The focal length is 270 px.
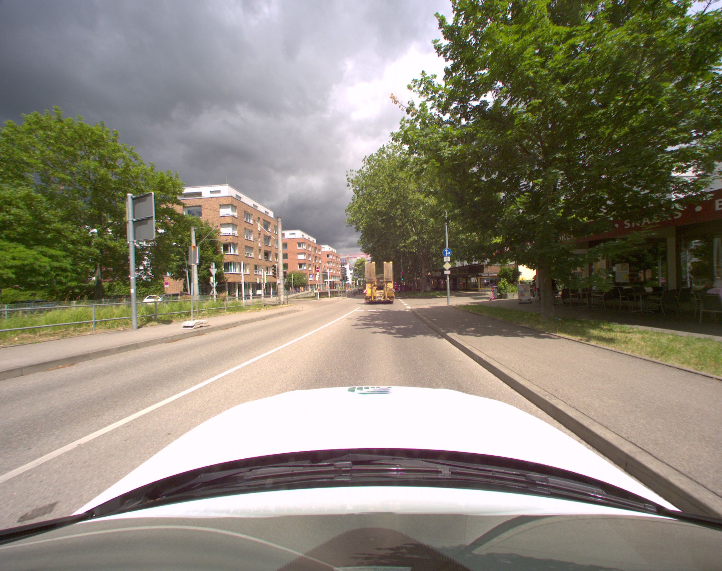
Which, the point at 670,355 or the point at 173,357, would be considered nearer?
the point at 670,355

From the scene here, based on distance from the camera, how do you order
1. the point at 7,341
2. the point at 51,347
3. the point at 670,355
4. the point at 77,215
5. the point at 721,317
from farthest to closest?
the point at 77,215
the point at 721,317
the point at 7,341
the point at 51,347
the point at 670,355

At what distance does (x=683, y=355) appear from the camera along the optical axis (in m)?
4.63

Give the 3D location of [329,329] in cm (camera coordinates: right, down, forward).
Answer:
(-133, 162, 978)

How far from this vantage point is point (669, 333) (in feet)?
21.0

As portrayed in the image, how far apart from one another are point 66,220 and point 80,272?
3348 mm

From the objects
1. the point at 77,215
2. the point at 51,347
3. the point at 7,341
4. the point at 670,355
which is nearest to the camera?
the point at 670,355

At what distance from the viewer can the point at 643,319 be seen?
9109mm

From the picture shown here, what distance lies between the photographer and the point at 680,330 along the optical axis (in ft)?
23.6

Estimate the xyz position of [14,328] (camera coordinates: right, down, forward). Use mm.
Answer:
(-9668, 1219, 7435)

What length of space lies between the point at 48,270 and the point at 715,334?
93.6 ft

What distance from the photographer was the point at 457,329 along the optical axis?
27.4 ft

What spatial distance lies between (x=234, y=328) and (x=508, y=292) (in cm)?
1954

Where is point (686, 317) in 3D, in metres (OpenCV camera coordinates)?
(10.51, 1.08, 8.87)

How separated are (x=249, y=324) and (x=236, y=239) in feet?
110

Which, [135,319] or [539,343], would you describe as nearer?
[539,343]

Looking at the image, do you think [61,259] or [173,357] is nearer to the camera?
[173,357]

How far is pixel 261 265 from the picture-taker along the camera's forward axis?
157ft

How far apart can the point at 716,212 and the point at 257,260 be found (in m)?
48.2

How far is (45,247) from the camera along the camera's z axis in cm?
1616

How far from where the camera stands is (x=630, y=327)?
7.42m

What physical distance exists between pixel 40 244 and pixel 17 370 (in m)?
17.8

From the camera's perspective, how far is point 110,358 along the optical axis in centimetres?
597
